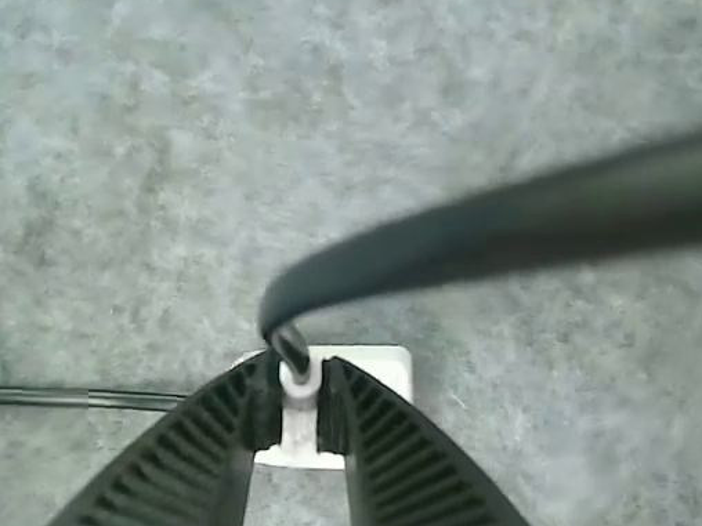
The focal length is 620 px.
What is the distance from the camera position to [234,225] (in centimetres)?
18.0

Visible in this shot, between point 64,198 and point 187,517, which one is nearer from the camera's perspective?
point 187,517

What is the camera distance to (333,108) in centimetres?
17.6

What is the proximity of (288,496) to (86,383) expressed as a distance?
0.227 ft

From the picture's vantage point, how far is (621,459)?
0.600ft

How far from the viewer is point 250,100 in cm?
17.6

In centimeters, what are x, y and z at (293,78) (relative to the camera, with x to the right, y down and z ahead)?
(-1.6, -5.2, 17.6)

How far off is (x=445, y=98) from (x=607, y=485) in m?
0.12

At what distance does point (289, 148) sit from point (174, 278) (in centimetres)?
5.0

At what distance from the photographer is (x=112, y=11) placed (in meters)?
0.17

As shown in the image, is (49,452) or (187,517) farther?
(49,452)

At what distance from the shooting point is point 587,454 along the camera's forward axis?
0.18m

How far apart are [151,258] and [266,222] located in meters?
0.04

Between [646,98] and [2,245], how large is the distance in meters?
0.19

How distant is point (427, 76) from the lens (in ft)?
0.57

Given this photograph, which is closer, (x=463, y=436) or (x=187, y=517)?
(x=187, y=517)

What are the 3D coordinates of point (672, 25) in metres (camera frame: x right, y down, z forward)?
(0.087, -0.065, 0.172)

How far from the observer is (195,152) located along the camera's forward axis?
178mm

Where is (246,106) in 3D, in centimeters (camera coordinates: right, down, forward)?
(-2.9, -4.4, 17.7)

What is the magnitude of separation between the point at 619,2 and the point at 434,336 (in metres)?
0.10

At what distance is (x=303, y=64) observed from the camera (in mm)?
175
